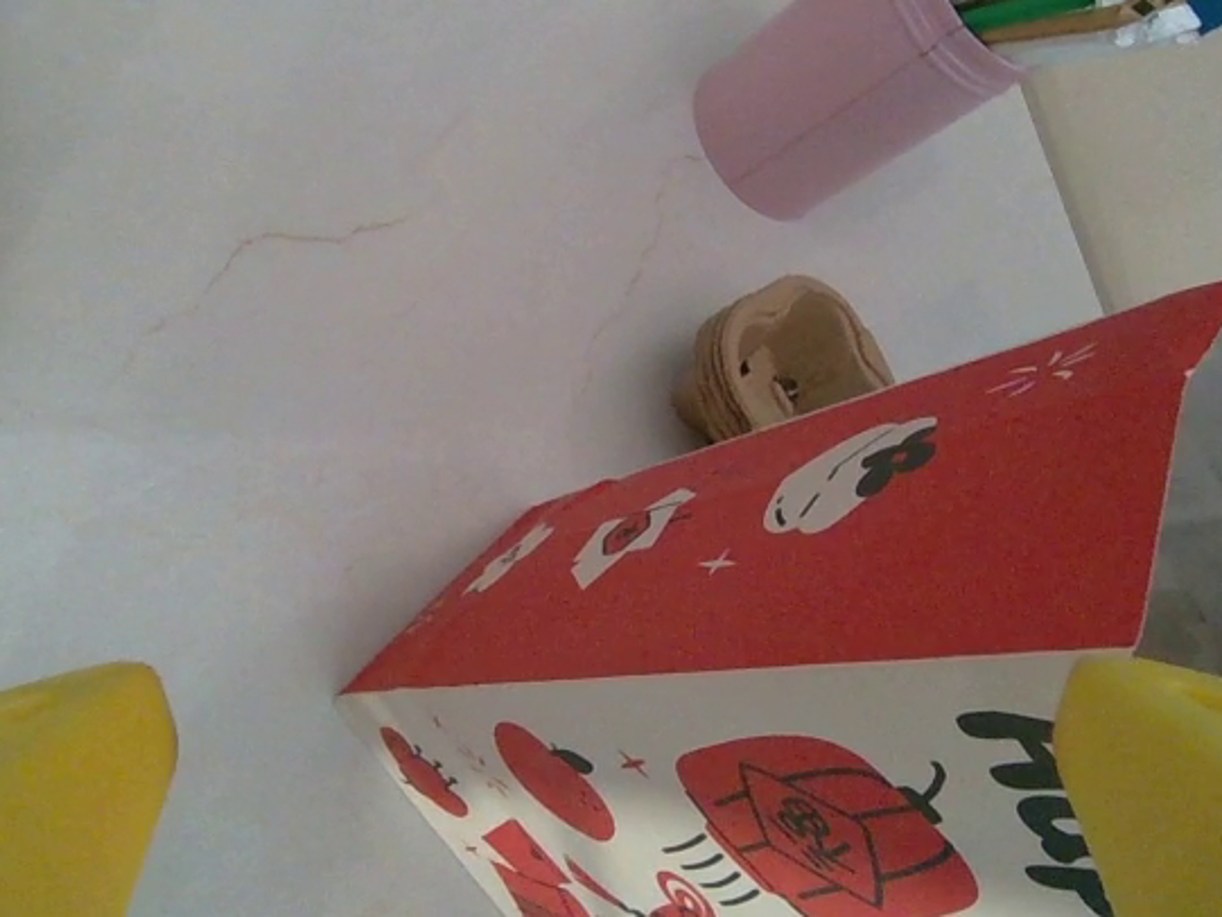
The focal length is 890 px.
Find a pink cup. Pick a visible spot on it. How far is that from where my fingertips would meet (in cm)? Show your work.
Where the fingertips would meet: at (612, 704), depth ~ 9.4 cm
Pink cup: at (870, 64), depth ~ 42.4 cm
Ahead = object depth - fingertip depth = 42.4 - 9.4 = 33.0 cm
Right of the fingertips ~ 13.0 cm
Down from the fingertips ~ -18.3 cm
Distance = sqrt(ahead**2 + right**2 + down**2) = sqrt(33.0**2 + 13.0**2 + (-18.3)**2) = 39.9 cm
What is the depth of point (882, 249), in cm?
58.4
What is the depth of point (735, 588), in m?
0.18
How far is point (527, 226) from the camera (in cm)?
41.7
